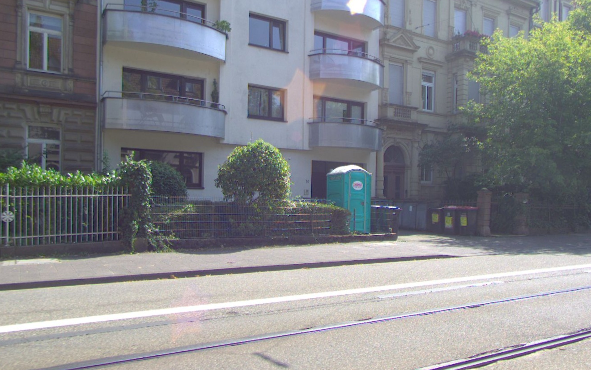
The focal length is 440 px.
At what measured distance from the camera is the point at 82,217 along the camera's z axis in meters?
11.4

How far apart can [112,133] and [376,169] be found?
12.6m

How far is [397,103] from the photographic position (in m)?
22.6

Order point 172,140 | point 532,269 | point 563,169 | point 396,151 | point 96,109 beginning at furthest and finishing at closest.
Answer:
point 396,151 > point 563,169 > point 172,140 > point 96,109 > point 532,269

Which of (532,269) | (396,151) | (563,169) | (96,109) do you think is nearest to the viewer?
(532,269)

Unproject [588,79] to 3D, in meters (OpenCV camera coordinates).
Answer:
(11.61, -4.04, 18.56)

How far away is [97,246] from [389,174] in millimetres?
16525

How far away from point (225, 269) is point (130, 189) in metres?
3.36

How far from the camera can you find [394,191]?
24396 mm

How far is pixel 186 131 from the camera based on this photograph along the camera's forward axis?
16.9 meters

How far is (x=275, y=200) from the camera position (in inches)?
507

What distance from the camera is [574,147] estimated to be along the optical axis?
18.9 m

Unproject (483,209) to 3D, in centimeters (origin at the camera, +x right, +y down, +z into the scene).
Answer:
(708, 89, 1729)

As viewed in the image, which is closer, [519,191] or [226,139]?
[226,139]

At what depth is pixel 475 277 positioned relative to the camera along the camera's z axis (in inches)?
332

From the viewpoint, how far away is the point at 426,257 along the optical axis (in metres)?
11.1

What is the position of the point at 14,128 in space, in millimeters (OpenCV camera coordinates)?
(-9163, -1768, 13783)

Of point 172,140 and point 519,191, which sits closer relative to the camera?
point 172,140

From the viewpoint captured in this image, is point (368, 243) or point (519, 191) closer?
point (368, 243)

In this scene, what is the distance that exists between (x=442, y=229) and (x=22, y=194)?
1457 centimetres

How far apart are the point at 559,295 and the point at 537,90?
1453cm

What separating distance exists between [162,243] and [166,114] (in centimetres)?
610

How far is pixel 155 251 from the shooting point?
9595 millimetres
